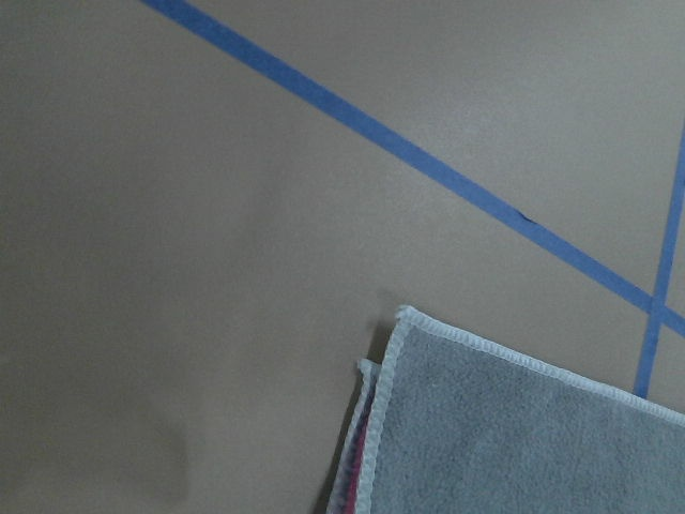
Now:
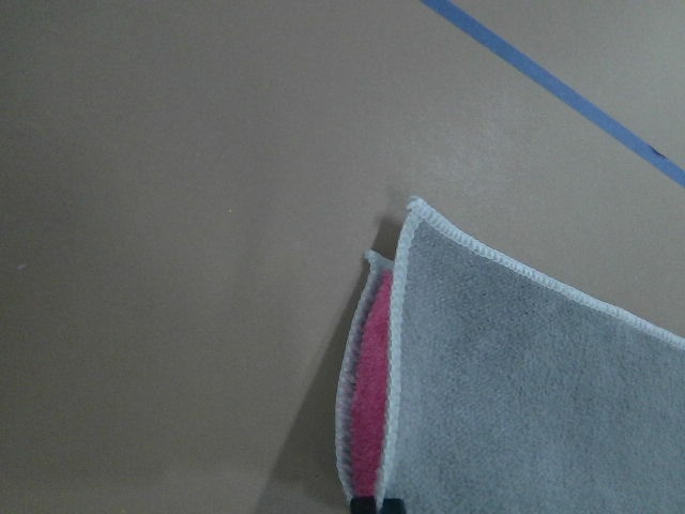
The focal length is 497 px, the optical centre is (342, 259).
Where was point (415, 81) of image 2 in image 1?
[203, 142]
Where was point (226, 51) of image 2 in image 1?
out of view
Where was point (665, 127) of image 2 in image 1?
[539, 188]
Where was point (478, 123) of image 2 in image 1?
[288, 191]
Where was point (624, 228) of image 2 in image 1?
[475, 311]
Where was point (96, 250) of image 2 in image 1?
out of view
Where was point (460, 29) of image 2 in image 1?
[273, 76]
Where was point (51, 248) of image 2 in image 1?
out of view
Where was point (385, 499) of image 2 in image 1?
out of view
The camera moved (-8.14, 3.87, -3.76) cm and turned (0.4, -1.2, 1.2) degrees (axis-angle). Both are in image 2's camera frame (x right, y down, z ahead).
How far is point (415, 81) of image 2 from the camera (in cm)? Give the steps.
Match in image 1: (203, 142)
Lens distortion: small
With the camera's turn undone = (203, 142) rotated by (-0.4, 1.2, -1.2) degrees = (212, 149)
Shift in x = 212 - 415 = -203 px
Pixels from centre = 212 - 342 = -130 px
Depth = (focal length * move right - pixels from centre * move ahead) / shift = (497 * (-8.14) - (-130) * (-3.76)) / (-203) = (-4045.58 - 488.8) / (-203) = -4534.38 / (-203) = 22.3 cm
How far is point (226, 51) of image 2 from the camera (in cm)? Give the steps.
Match in image 1: out of view, so can't triangulate
Estimated depth: about 19.3 cm
